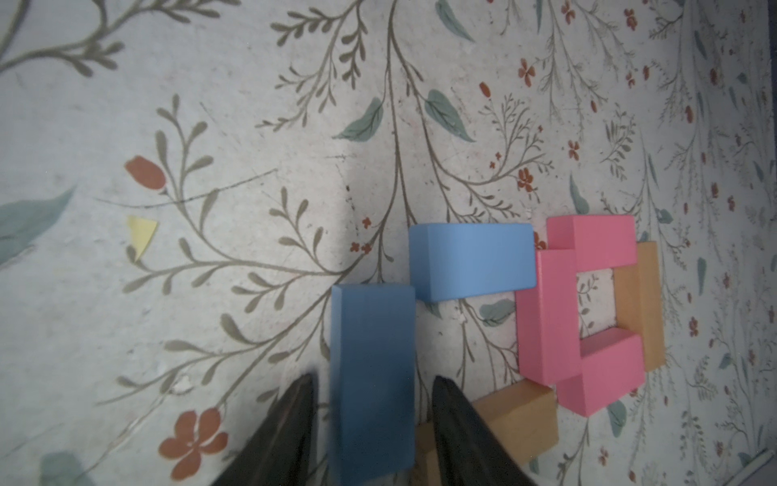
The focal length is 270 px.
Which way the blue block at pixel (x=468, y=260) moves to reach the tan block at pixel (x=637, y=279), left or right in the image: right.
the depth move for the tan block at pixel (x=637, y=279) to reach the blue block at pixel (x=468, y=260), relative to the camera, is closer
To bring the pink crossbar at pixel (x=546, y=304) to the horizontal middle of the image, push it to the left.
